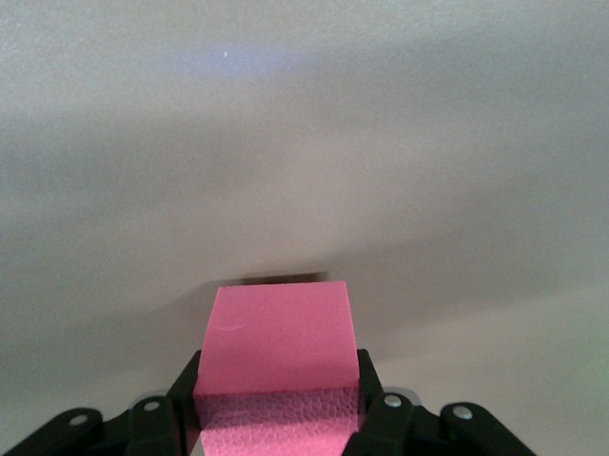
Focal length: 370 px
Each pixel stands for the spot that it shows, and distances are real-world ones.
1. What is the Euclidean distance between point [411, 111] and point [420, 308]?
~11.0 centimetres
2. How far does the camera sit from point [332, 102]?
~15.5 centimetres
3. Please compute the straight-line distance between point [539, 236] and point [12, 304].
~27.2 centimetres
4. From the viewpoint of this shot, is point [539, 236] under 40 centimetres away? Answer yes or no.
Yes
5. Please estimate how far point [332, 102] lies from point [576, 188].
~13.6 centimetres
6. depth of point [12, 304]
~17.8 centimetres
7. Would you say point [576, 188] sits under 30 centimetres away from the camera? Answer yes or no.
Yes
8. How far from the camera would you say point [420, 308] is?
~20.9 centimetres
